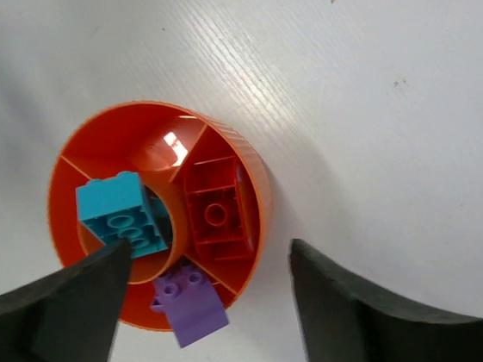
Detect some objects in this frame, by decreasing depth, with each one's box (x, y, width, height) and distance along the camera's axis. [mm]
1. purple toy block: [151, 265, 78, 82], 198 mm
2. red toy block: [184, 155, 72, 106], 194 mm
3. blue toy block: [150, 197, 23, 46], 192 mm
4. orange round container: [48, 102, 225, 229], 188 mm
5. blue toy block: [76, 172, 92, 87], 161 mm

